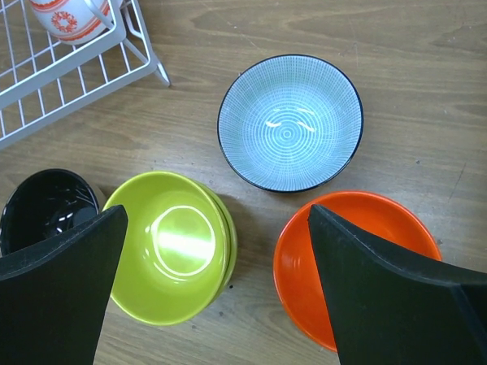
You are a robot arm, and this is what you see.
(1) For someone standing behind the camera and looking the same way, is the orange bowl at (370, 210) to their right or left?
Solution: right
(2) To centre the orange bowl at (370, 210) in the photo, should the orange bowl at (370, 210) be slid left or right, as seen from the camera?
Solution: left
